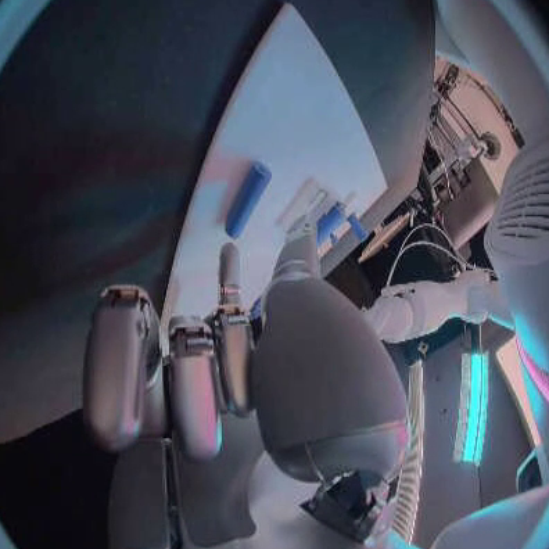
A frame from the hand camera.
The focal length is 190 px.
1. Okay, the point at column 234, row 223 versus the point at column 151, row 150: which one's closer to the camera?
point at column 151, row 150
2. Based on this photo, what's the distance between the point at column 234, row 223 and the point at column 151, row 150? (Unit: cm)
6.9
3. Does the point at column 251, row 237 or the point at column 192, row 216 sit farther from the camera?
point at column 251, row 237
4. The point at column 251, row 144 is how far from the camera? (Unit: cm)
10.9
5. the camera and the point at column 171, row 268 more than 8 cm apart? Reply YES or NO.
YES
